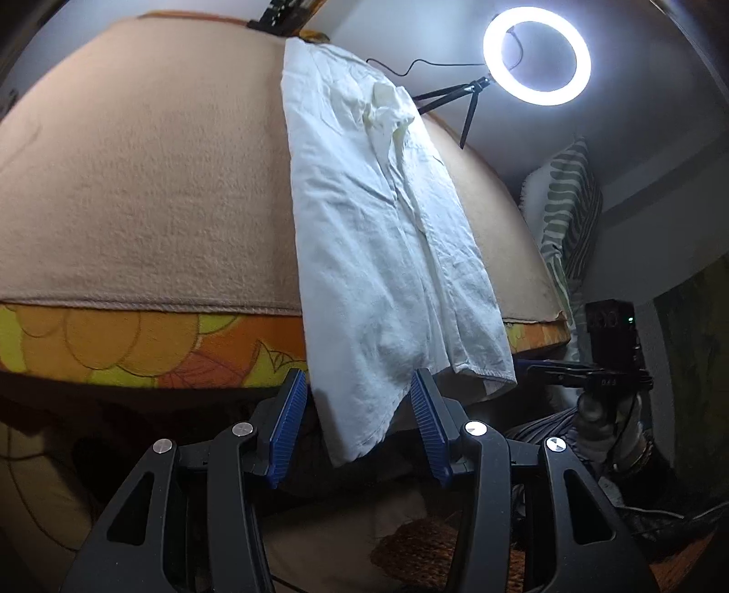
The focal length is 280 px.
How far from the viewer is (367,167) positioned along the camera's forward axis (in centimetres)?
22.2

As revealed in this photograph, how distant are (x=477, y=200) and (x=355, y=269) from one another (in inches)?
14.78

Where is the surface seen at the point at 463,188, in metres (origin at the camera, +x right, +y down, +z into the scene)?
(0.170, -0.182, 0.400)

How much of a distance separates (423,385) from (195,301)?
11.0 centimetres

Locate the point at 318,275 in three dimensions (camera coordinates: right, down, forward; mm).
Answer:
(-20, -13, 140)

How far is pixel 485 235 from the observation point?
0.371 meters

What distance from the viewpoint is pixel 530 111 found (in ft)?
1.765

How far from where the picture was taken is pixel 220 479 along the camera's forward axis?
0.055 m

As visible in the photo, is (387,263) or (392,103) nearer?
(387,263)

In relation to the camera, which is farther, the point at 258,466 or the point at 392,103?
the point at 392,103

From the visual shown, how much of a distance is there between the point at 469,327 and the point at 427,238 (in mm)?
83

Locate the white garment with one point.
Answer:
(383,237)

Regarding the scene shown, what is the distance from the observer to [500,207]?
539 millimetres

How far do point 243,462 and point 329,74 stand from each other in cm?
43.2

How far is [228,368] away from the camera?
12.0cm

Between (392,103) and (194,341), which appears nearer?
(194,341)

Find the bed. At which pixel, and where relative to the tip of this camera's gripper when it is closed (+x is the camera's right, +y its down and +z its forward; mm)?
(137, 182), offset (-125, -103, -20)

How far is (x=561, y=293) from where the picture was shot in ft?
2.277

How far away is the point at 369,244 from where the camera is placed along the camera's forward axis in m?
0.177
